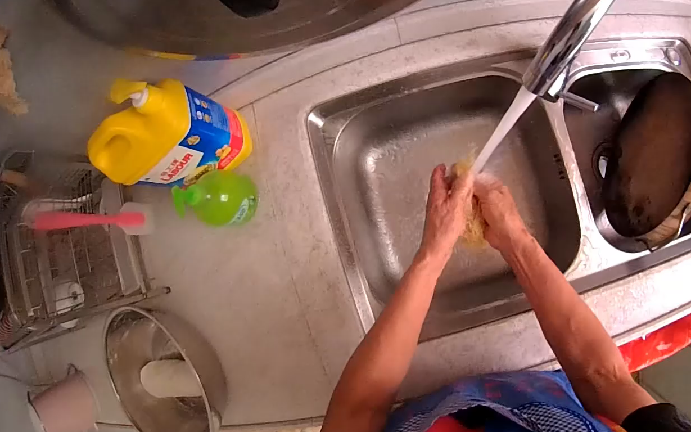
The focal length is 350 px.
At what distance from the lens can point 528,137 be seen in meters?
0.559

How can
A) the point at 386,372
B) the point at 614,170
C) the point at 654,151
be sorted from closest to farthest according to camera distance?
the point at 386,372 < the point at 654,151 < the point at 614,170

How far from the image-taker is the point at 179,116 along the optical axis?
1.224 ft

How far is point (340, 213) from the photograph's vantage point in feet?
1.824

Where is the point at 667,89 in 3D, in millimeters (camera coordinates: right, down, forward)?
(533, -251, 378)

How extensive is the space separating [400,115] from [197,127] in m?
0.414

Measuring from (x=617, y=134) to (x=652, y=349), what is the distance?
19.11 inches

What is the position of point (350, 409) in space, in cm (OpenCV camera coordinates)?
(-0.4, 20.2, 32.6)

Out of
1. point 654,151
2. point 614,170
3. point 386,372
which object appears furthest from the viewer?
point 614,170

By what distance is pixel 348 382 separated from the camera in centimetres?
34.9

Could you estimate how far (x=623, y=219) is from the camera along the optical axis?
0.460 m

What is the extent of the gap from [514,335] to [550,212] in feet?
0.818

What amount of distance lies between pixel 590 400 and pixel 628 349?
431 mm

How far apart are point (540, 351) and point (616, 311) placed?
5.56 inches

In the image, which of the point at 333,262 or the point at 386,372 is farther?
the point at 333,262

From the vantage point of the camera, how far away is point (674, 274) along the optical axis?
36.8cm

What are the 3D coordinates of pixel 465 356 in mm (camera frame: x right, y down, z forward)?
(171, 209, 460)

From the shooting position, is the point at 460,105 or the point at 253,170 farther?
the point at 460,105

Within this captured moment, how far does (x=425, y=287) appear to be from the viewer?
38.3 cm

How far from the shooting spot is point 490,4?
16.11 inches

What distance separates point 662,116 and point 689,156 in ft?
0.472

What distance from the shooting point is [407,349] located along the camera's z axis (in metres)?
0.372
